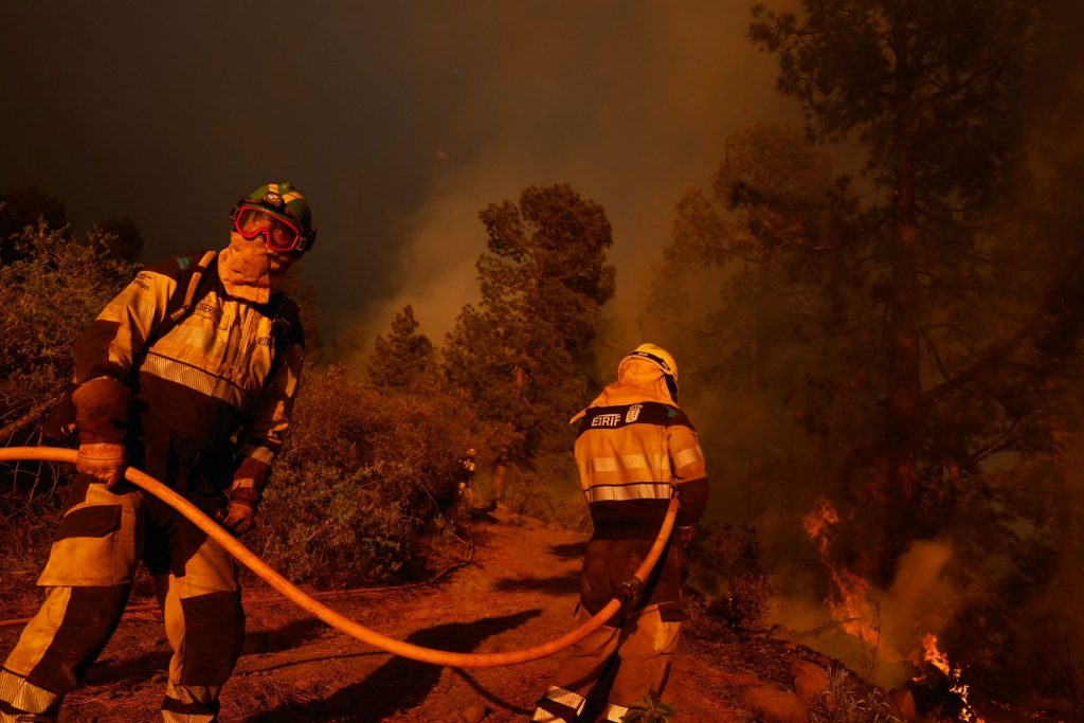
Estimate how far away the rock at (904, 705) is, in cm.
561.7
